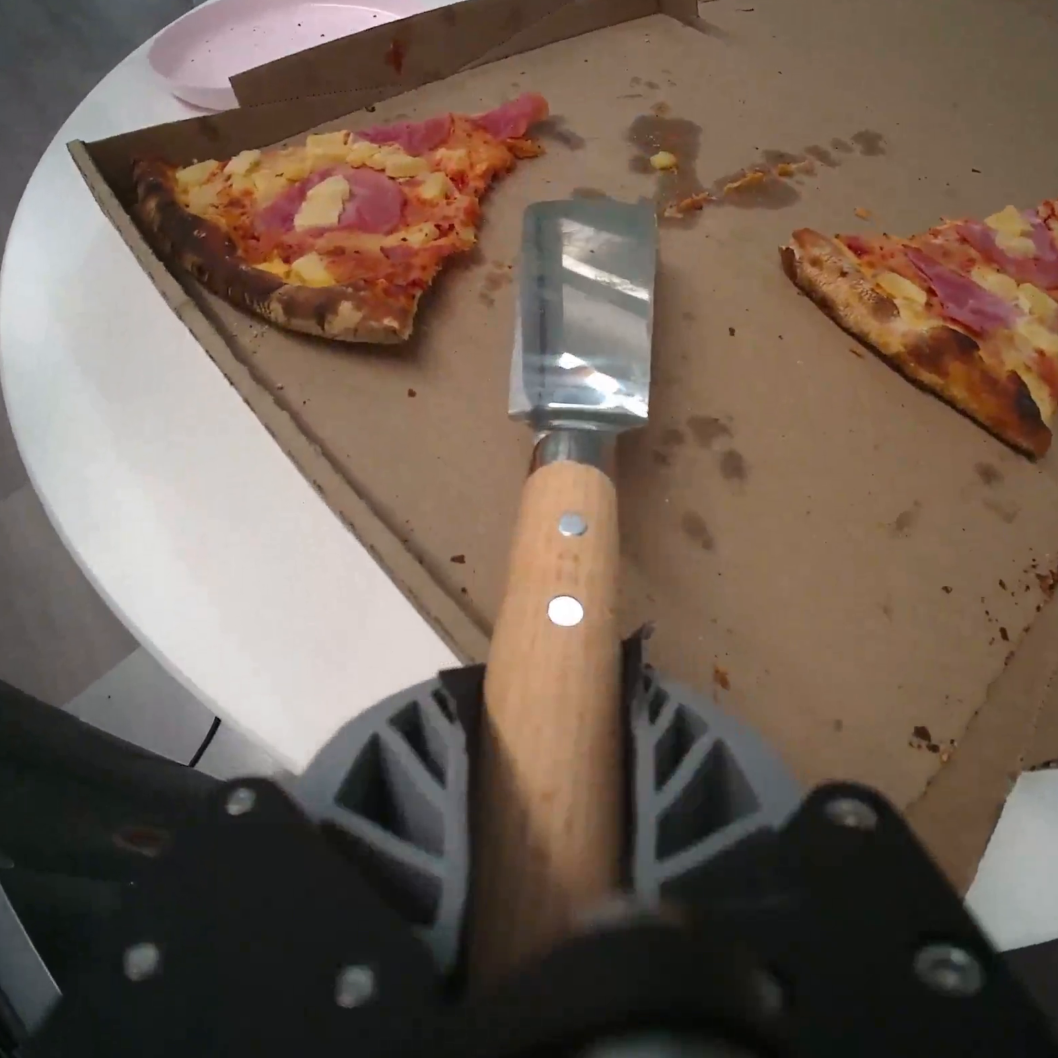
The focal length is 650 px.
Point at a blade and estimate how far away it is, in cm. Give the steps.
Location: (585, 299)
Edge pixels: (515, 311), (652, 320)
Size in the image = √((652 - 515)² + (320 - 311)²) = 137 px
Actual size ≈ 4.0 cm
Depth = focal length · actual size / size in the image = 650 · 4.0 / 137 = 19.0 cm
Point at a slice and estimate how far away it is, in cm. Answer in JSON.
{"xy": [335, 226], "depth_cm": 27.8}
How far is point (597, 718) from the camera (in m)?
0.110
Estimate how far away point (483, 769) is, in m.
0.104
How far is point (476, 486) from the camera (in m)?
0.222
